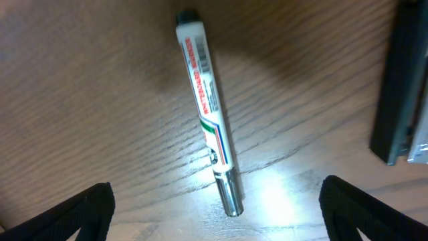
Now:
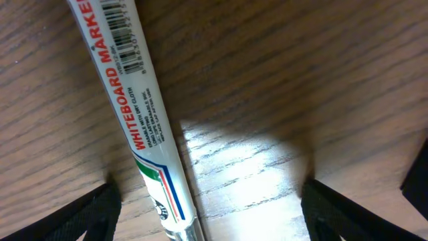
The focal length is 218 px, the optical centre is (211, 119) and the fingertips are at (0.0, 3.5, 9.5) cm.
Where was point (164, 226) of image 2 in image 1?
[214, 170]
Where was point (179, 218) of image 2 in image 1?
[224, 162]
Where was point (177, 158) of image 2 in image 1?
[224, 123]
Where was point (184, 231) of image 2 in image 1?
[227, 172]
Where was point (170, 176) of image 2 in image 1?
[220, 132]
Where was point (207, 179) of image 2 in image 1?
[241, 143]
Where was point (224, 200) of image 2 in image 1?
[251, 158]
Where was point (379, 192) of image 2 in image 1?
[355, 151]
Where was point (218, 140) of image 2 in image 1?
[247, 115]
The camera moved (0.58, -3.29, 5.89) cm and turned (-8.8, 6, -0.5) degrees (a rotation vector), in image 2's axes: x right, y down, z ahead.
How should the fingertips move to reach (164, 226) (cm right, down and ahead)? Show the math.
Same point in image 1: (214, 170)
Lens distortion: small
Corrected for the turn = (214, 170) rotated by (8.8, -6, 0.5) degrees = (191, 136)
Shift in y = 136 − 226 = -90 px
Pixels from centre = 136 − 119 = 17 px
Depth = (focal length × move down − pixels from centre × move ahead) / shift = (218 × (-3.29) − 17 × 5.89) / (-90) = (-717.22 − 100.13) / (-90) = -817.35 / (-90) = 9.1 cm
Right of the camera = (x − centre x) × depth / focal length = (164 − 211) × 9.1 / 218 = -2.0 cm
Down from the camera = (y − centre y) × depth / focal length = (226 − 119) × 9.1 / 218 = 4.5 cm
Offset = (right, down, depth) − fingertips = (-2.0, 4.5, 9.1) − (0.0, 3.5, 9.5) = (-2.0, 1.0, -0.4) cm
Would the fingertips close on that exact spot? yes
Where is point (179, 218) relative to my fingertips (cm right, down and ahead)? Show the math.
Same point in image 1: (224, 162)
Lens distortion: small
Corrected for the turn = (224, 162) rotated by (8.8, -6, 0.5) degrees = (201, 128)
Shift in y = 128 − 218 = -90 px
Pixels from centre = 128 − 119 = 9 px
Depth = (focal length × move down − pixels from centre × move ahead) / shift = (218 × (-3.29) − 9 × 5.89) / (-90) = (-717.22 − 53.01) / (-90) = -770.23 / (-90) = 8.6 cm
Right of the camera = (x − centre x) × depth / focal length = (179 − 211) × 8.6 / 218 = -1.3 cm
Down from the camera = (y − centre y) × depth / focal length = (218 − 119) × 8.6 / 218 = 3.9 cm
Offset = (right, down, depth) − fingertips = (-1.3, 3.9, 8.6) − (0.0, 3.5, 9.5) = (-1.3, 0.4, -0.9) cm
Would the fingertips close on that exact spot? yes
